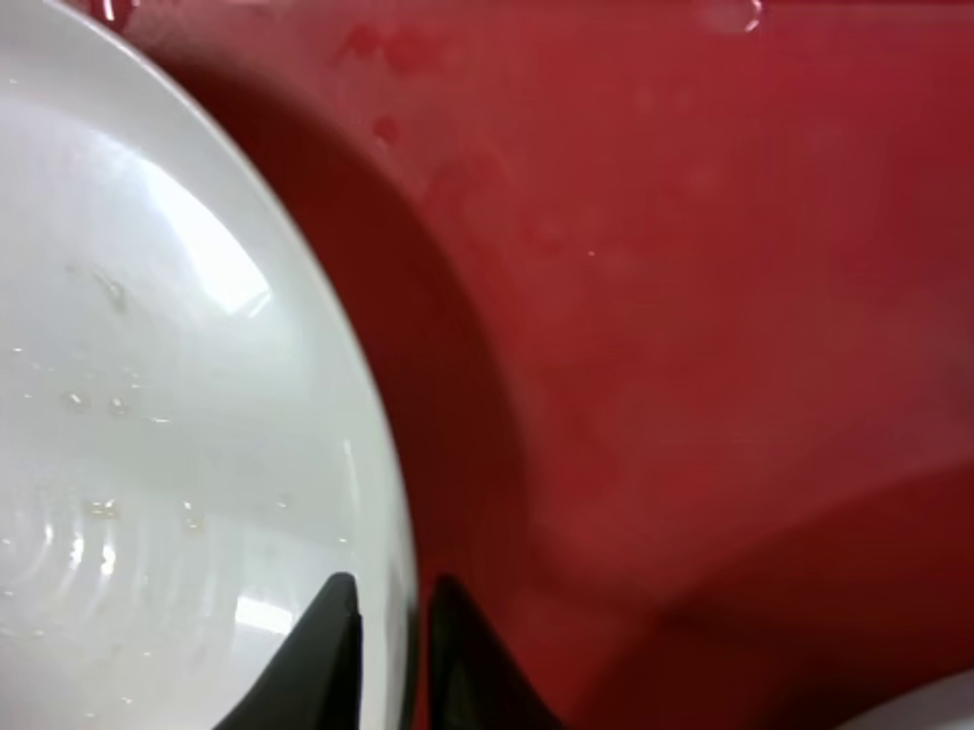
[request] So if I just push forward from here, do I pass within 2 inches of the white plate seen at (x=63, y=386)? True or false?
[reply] False
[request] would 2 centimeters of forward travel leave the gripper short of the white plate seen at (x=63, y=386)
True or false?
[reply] True
